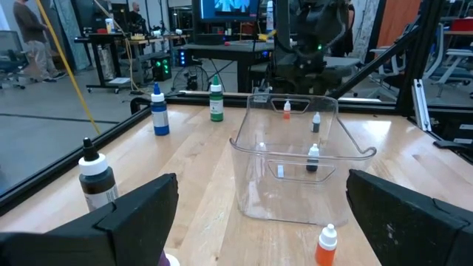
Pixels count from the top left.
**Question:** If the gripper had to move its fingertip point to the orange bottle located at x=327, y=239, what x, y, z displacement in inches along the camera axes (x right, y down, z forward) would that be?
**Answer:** [3.0, 3.3, 4.9]

